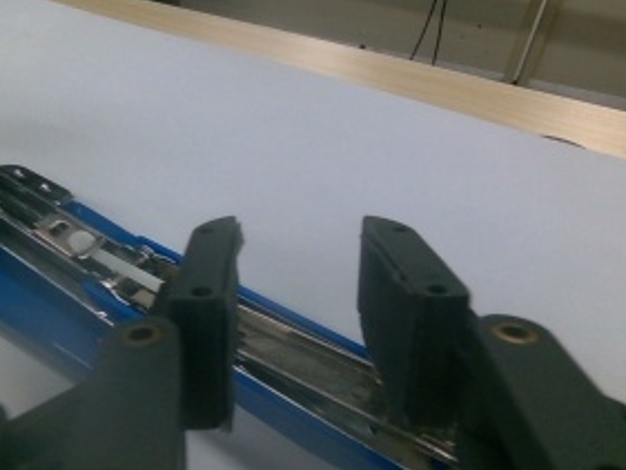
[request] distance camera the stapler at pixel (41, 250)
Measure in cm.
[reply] 14.7
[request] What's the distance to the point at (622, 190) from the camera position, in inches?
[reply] 9.3
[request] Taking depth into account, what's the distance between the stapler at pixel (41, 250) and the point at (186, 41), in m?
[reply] 0.241
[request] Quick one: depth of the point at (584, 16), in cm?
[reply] 118.4
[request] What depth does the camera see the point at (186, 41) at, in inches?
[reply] 13.3
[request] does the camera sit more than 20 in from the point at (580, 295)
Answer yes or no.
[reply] no
